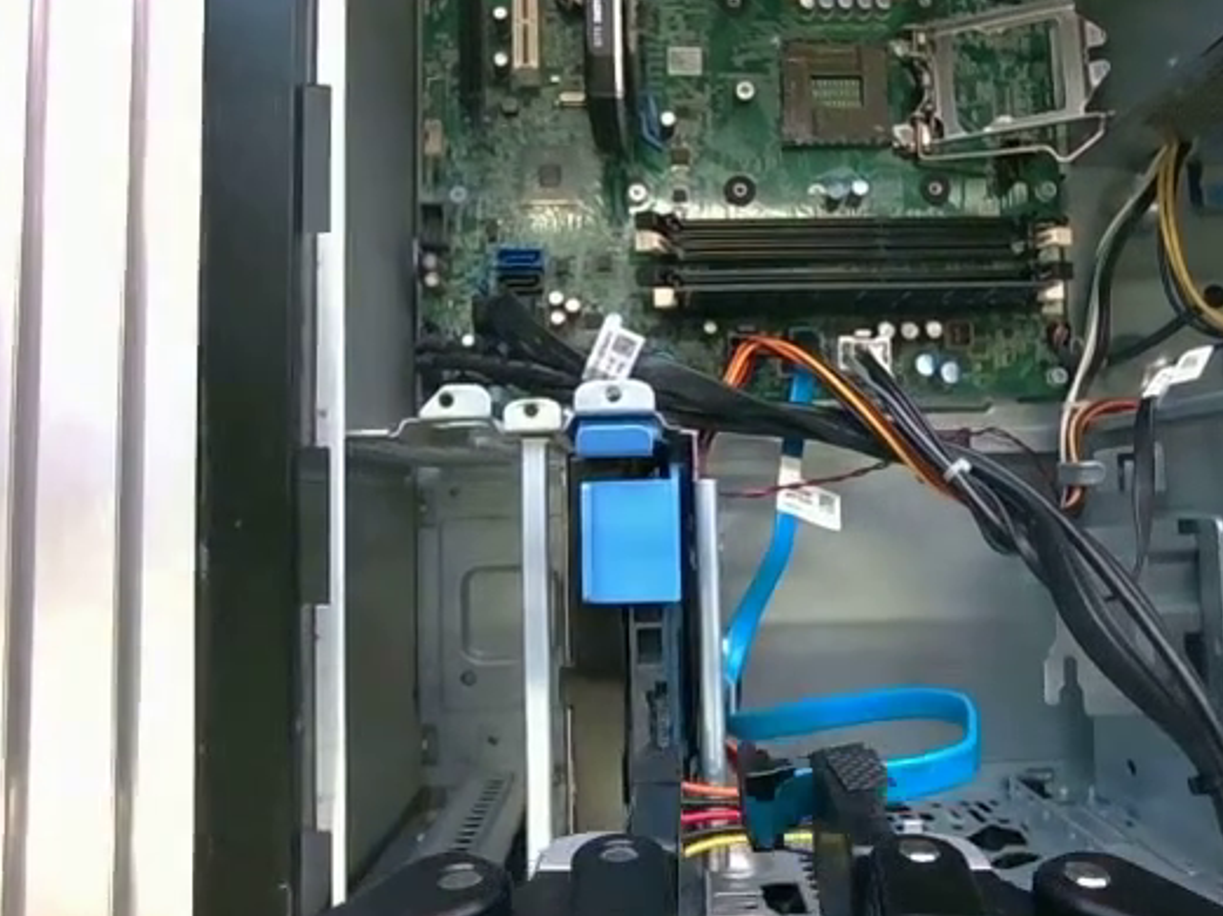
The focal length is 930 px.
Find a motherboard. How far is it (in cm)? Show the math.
Position in the image: (738, 97)
Endpoints: (422, 125), (1061, 133)
Span in pixels = sqrt((1061 - 422)**2 + (133 - 125)**2) = 639 px
True span ~ 23.9 cm
Depth = focal length * true span / span in pixels = 930 * 23.9 / 639 = 34.8 cm
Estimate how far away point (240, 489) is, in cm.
18.2
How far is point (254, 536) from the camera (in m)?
0.181
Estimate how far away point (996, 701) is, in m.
0.360
